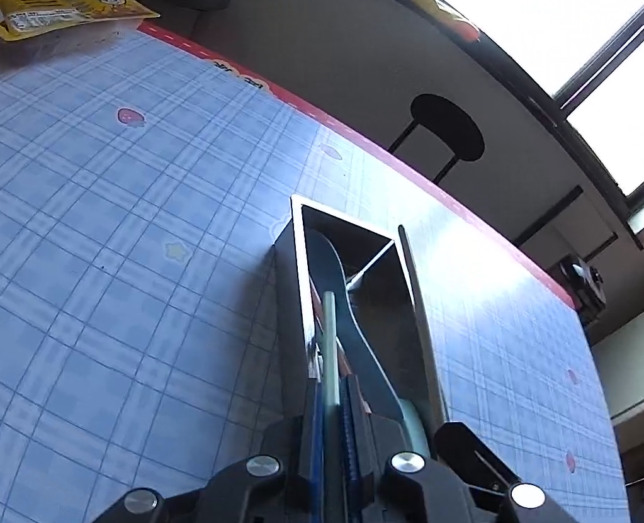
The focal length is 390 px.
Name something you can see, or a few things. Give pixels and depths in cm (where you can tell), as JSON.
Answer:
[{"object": "stool", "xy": [445, 128], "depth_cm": 100.7}, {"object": "window", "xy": [599, 12]}, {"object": "green chopstick", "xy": [332, 371]}]

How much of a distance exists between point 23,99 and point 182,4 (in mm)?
728

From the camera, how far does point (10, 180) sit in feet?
0.608

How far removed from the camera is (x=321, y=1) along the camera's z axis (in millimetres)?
947

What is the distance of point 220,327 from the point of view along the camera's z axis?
21.4cm

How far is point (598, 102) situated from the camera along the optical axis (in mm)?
1125

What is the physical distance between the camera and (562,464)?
1.026 feet

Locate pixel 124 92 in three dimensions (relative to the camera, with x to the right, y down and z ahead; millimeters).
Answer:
(-180, -159, 300)

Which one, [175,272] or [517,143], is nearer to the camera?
[175,272]

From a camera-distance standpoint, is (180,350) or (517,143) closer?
(180,350)

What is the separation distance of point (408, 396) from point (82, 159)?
0.274 m

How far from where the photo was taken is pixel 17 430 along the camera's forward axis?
0.118 metres

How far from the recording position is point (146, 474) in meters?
0.141

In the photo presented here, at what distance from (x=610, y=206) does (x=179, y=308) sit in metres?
1.657

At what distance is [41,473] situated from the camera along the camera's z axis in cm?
11.3

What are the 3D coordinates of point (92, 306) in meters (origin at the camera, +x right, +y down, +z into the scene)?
(-0.120, 0.021, 0.177)

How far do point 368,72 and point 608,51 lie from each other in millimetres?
921
